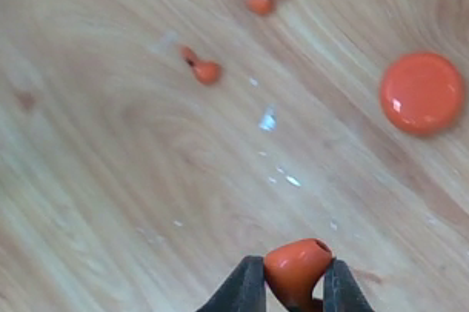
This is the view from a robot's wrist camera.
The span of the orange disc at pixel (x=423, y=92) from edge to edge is 0.048 metres.
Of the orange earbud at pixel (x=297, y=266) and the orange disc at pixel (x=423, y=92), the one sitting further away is the orange disc.
